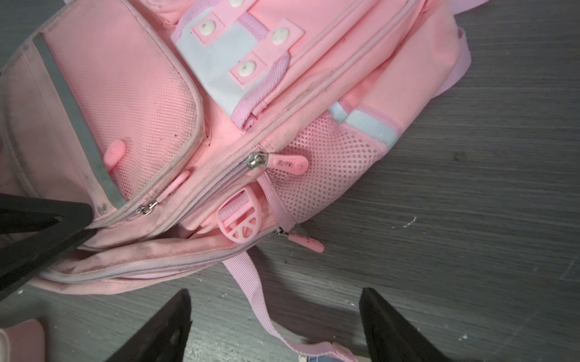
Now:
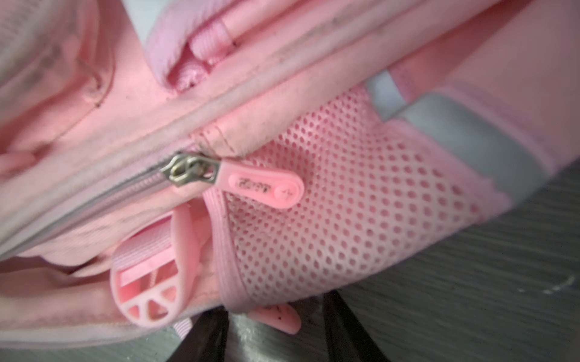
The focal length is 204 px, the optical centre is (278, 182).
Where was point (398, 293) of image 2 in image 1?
[334, 238]
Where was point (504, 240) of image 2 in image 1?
[383, 202]
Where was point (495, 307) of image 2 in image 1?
[381, 238]
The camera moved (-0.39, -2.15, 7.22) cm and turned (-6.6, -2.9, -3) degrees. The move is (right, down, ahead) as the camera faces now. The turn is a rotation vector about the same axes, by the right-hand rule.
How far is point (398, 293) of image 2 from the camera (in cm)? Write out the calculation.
Match in image 1: (334, 238)
Lens distortion: small
Corrected for the turn = (334, 238) rotated by (6.6, 2.9, 3) degrees = (341, 217)
Shift in y = 217 - 293 = -76 px
Pixels from centre = 217 - 182 = 35 px
Depth = (focal length * move down - pixels from centre * move ahead) / shift = (204 * (-2.15) - 35 * 7.22) / (-76) = (-438.6 - 252.7) / (-76) = -691.3 / (-76) = 9.1 cm
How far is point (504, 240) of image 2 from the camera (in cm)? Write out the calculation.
Match in image 1: (383, 202)
Lens distortion: small
Corrected for the turn = (383, 202) rotated by (6.6, 2.9, 3) degrees = (395, 185)
Shift in x = 395 - 504 = -109 px
Pixels from centre = 395 - 278 = 117 px
Depth = (focal length * move right - pixels from centre * move ahead) / shift = (204 * (-0.39) - 117 * 7.22) / (-109) = (-79.56 - 844.74) / (-109) = -924.3 / (-109) = 8.5 cm
